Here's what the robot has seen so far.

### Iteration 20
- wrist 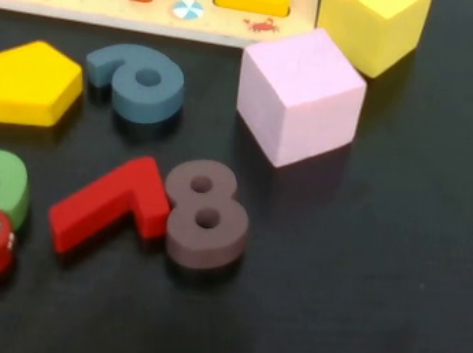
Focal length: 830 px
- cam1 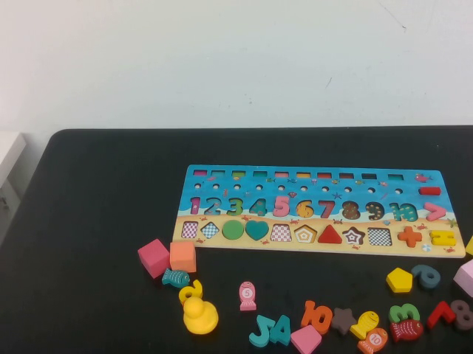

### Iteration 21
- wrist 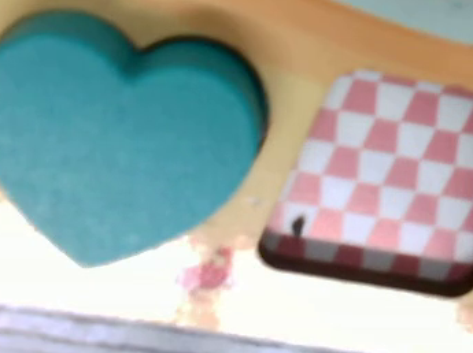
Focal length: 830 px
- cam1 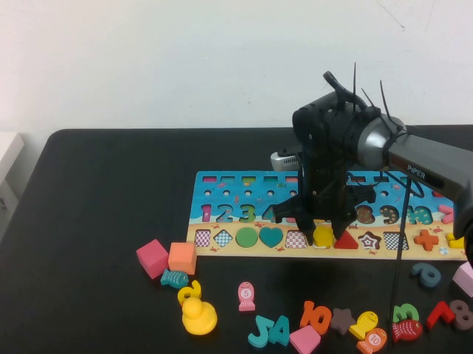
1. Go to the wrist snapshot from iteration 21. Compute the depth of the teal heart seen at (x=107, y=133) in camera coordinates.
10.8 cm
